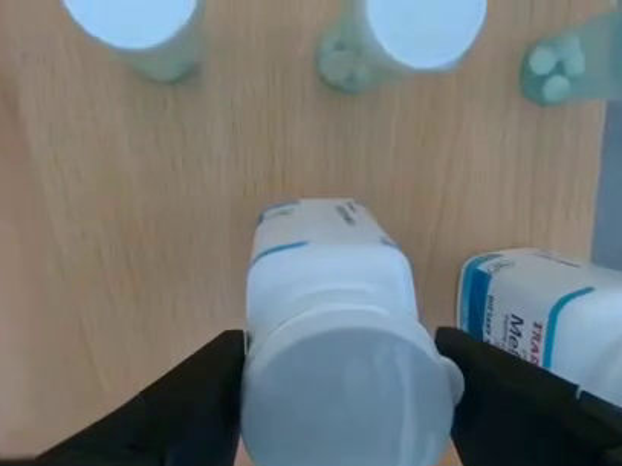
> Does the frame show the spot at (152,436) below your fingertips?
Yep.
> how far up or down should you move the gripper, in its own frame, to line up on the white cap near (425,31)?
Up: 0.067 metres.
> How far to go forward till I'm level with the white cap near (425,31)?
0.017 metres.
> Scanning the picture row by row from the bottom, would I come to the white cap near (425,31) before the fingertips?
Nope.
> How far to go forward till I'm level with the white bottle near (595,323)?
0.013 metres.
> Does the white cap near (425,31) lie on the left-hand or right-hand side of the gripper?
Right.
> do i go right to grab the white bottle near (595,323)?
Yep.
